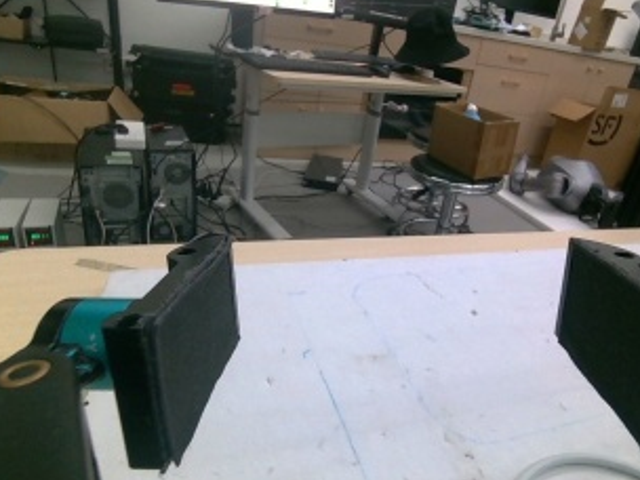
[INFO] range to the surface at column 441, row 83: 168.9 cm
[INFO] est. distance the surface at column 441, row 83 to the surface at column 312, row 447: 167.2 cm
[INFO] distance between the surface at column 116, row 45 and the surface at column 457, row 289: 277.1 cm
